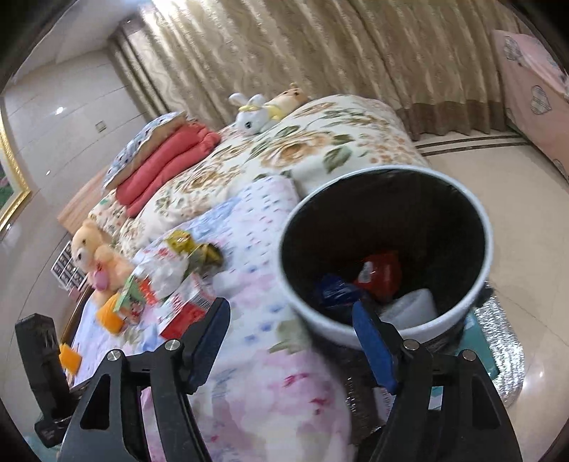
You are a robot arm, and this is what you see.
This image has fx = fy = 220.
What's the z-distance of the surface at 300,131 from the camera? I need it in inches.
19.8 inches
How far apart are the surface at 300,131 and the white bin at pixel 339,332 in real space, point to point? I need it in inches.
19.9 inches
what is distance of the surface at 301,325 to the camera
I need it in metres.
0.184 metres
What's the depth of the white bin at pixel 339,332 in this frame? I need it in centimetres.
12.8 centimetres
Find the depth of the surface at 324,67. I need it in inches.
41.8 inches
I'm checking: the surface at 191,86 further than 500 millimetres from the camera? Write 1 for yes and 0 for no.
1
